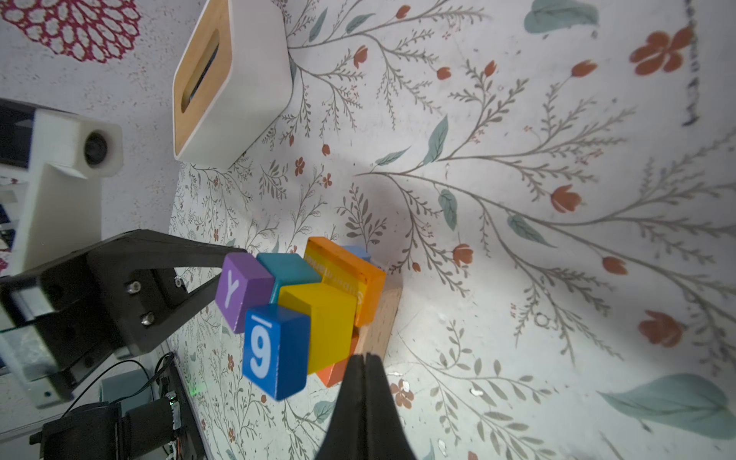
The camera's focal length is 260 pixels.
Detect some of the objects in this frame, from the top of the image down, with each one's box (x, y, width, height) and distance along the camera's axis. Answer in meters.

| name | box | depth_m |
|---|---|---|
| wooden block | [304, 237, 82, 90] | 0.148 |
| wooden block | [257, 253, 65, 51] | 0.145 |
| wooden block | [354, 276, 48, 84] | 0.157 |
| wooden block | [278, 283, 78, 91] | 0.124 |
| wooden block | [242, 304, 68, 96] | 0.105 |
| wooden block | [316, 328, 42, 60] | 0.146 |

